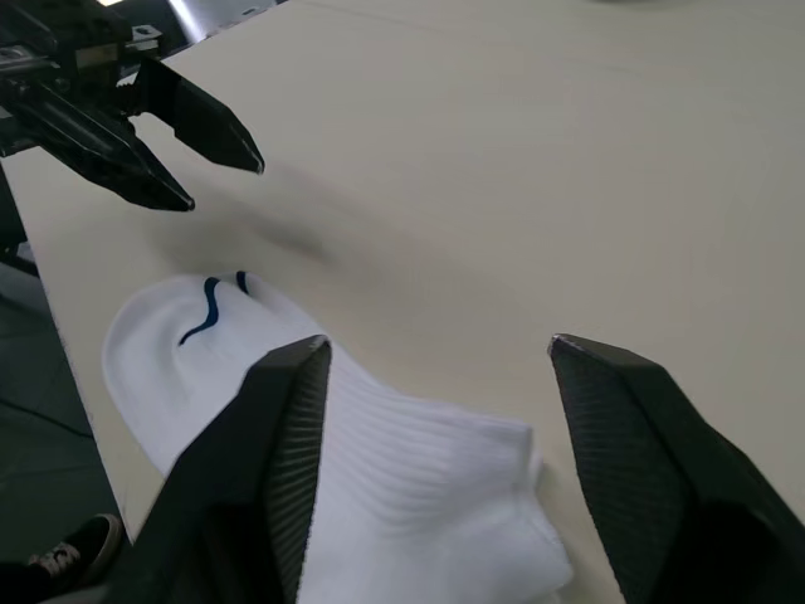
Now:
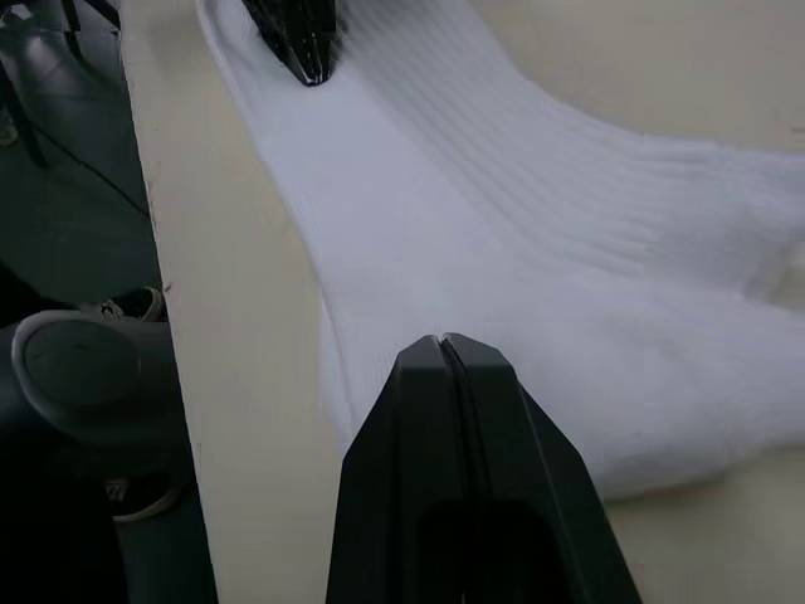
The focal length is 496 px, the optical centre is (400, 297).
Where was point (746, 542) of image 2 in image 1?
out of view
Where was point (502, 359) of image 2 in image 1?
on the gripper
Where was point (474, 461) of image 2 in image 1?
on the gripper
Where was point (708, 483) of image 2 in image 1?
out of view
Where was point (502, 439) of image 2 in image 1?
on the gripper
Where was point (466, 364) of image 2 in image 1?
on the gripper
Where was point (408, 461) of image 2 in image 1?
on the gripper
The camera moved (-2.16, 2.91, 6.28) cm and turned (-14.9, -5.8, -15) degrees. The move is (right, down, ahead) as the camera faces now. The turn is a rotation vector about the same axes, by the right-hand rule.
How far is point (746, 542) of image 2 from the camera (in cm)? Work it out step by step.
Same point in image 1: out of view, so can't triangulate
Estimated depth ≈ 8.7 cm
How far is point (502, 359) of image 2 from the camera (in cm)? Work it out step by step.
Same point in image 1: it moves with the camera, so can't triangulate
Estimated depth ≈ 7.8 cm
